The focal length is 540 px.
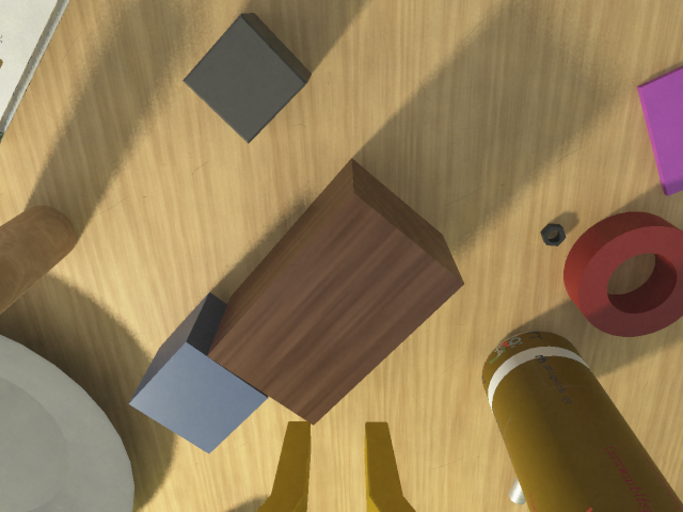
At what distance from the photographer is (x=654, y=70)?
0.231 m

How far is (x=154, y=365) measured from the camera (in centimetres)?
26.4

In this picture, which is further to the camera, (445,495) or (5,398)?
(445,495)

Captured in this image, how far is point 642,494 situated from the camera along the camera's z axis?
18.6 cm

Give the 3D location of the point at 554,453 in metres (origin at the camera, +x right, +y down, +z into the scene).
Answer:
(0.084, 0.078, 0.213)

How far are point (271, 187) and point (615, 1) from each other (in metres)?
0.165

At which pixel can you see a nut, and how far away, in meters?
(557, 238), 0.261 meters

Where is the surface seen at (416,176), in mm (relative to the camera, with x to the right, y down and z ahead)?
(35, -37, 251)

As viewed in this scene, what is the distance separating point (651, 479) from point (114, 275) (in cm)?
25.0

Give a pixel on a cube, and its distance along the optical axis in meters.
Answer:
[195,383], 0.244 meters

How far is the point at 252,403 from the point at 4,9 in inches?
7.58

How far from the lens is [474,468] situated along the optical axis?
32.7cm

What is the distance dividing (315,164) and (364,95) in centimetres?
3.8

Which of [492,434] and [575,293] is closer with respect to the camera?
[575,293]

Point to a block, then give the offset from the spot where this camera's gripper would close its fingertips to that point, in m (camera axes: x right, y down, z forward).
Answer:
[335,296], offset (-0.001, -0.034, 0.068)

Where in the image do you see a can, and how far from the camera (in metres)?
(568, 432), 0.217 metres

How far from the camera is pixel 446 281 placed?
0.706ft

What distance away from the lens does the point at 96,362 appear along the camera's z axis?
0.295m

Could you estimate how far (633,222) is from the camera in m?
0.247

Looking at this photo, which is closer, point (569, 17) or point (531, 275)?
point (569, 17)

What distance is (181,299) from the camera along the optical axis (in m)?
0.278

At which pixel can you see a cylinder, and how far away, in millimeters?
[32,250], 228 millimeters
